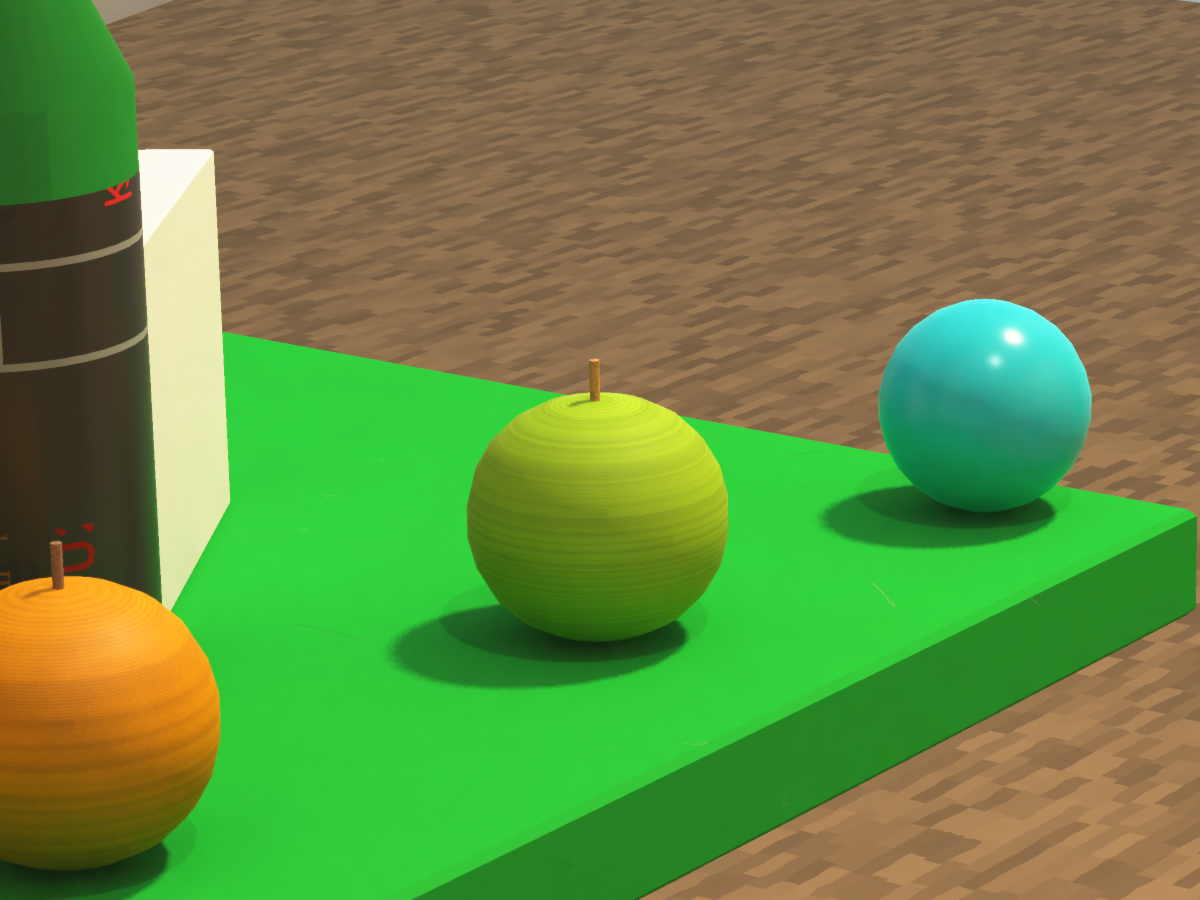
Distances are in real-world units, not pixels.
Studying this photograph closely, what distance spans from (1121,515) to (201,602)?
0.248 meters

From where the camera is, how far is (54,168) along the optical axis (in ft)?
3.419

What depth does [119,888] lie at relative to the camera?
98.1 cm

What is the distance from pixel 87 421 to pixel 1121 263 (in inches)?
143.57

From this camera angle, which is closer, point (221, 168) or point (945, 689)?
point (945, 689)

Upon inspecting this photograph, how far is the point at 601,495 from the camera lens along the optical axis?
1099 mm

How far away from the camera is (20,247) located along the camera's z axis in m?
1.043

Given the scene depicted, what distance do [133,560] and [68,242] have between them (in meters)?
0.081

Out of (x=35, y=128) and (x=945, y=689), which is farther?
(x=945, y=689)

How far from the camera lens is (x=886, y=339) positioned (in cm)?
438.1

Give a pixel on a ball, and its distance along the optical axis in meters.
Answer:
(984,405), 1.196 meters

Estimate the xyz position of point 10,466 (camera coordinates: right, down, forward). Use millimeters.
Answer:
(-136, 4, 1057)

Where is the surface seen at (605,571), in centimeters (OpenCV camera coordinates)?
(0.1, 2.9, 110.1)

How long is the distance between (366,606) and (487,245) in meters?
3.627

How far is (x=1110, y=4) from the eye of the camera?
597.4 cm

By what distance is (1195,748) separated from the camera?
3.277m

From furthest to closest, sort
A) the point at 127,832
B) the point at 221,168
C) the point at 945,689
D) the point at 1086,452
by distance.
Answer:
the point at 221,168, the point at 1086,452, the point at 945,689, the point at 127,832

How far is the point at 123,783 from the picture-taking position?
96.4 cm
